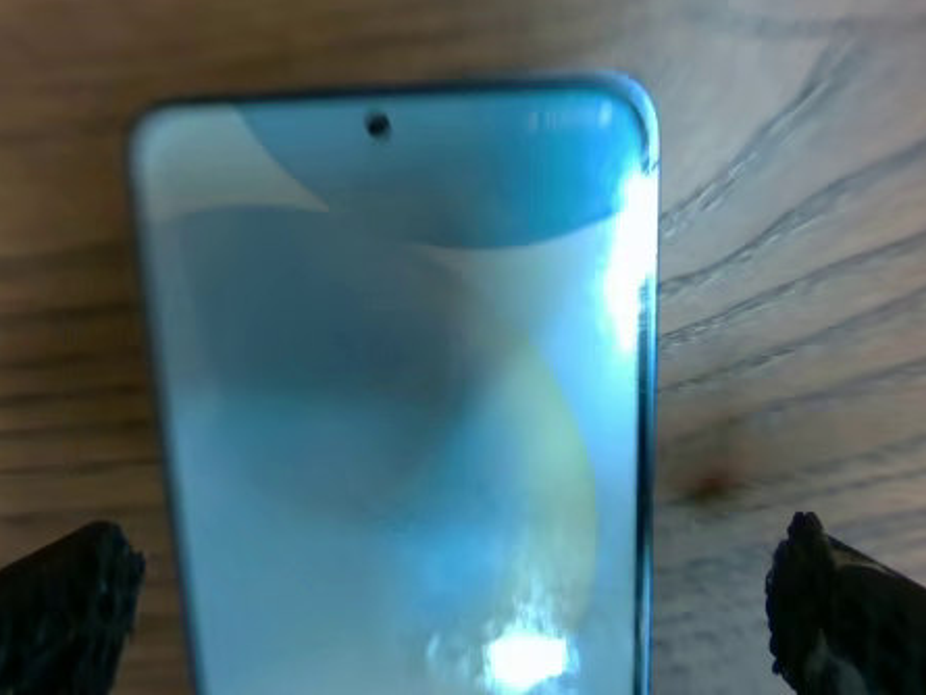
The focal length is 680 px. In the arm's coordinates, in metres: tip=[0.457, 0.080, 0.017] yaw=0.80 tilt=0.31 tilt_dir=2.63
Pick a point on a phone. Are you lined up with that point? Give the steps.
Phone: at (400, 234)
Going straight down, the gripper lands at: (459, 548)
Offset right in the image ≈ -0.009 m
Offset up in the image ≈ 0.046 m
Image right, in the arm's axes = (cos(yaw), sin(yaw)) = (cos(0.80), sin(0.80)) = (0.697, 0.717)
Image up, in the arm's axes = (-sin(yaw), cos(yaw)) = (-0.717, 0.697)
Move = offset right × image right + offset up × image up = -0.009 × (0.697, 0.717) + 0.046 × (-0.717, 0.697) = (-0.039, 0.026) m
Goal = tip + move = (0.457, 0.080) + (-0.039, 0.026) = (0.418, 0.106) m
Distance to move = √((-0.039)² + 0.026²) = 0.047 m
Lined up (within 0.02 m)? 0.047 ≥ 0.02, so no
